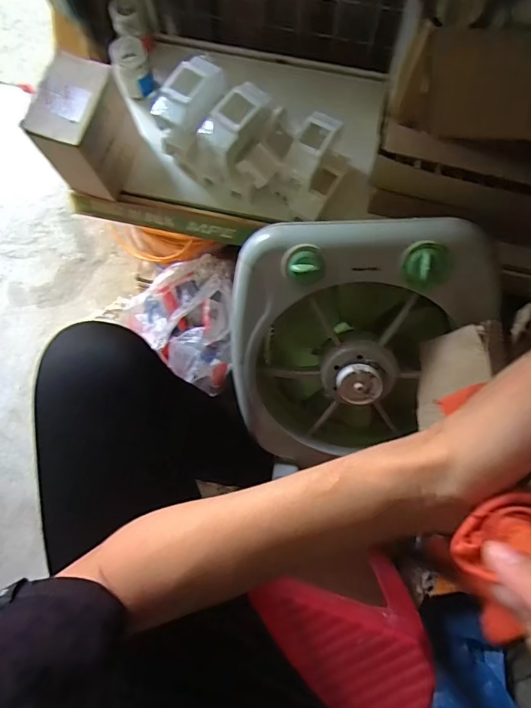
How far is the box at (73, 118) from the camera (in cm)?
59.2
